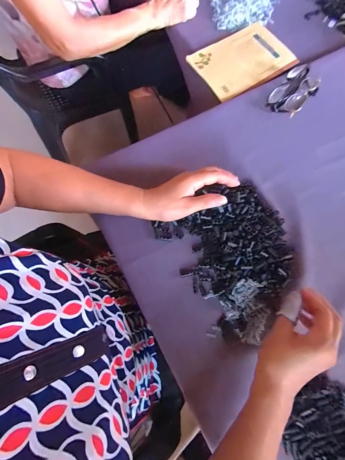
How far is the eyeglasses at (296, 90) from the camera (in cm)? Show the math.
Edge pixels: (266, 108), (309, 65)
Physical span ~ 12.5 cm
Span in the image = sqrt((309 - 266)**2 + (108 - 65)**2) = 61 px
Focal length ~ 230 px
Distance from the camera = focal length * physical span / span in the image = 230 * 12.5 / 61 = 47.1 cm
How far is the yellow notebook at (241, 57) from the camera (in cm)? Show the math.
Edge pixels: (203, 80), (282, 43)
Physical span ~ 19.8 cm
Span in the image = sqrt((282 - 203)**2 + (80 - 43)**2) = 87 px
Distance from the camera = focal length * physical span / span in the image = 230 * 19.8 / 87 = 52.3 cm
